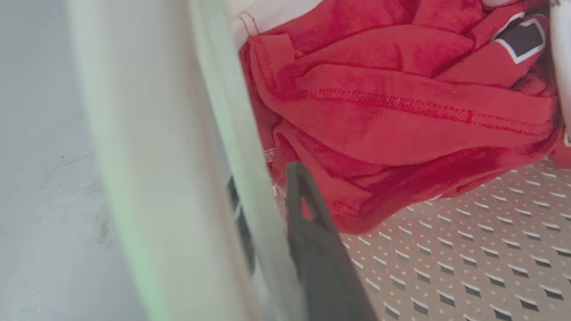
In this photo, of pixel column 64, row 274 and pixel column 447, row 55, the one closer to the camera is pixel column 447, row 55.
A string stretched from pixel column 64, row 274 to pixel column 509, row 4 would measure 37.1 centimeters.
Of pixel column 37, row 70 and pixel column 495, row 125, the one farther from the camera is pixel column 37, row 70.
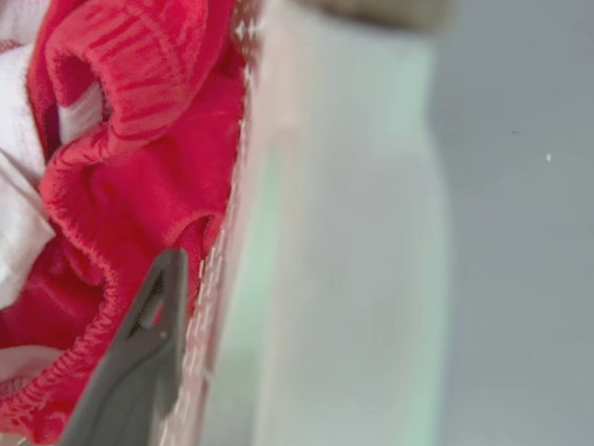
In this photo, of pixel column 131, row 183 and pixel column 555, row 277, the one closer to the camera is pixel column 131, row 183.
A string stretched from pixel column 2, row 260 to pixel column 566, row 181 would measure 21.8 centimeters.
Of pixel column 566, row 181 and pixel column 2, row 260, the one farther from the camera is pixel column 566, row 181.
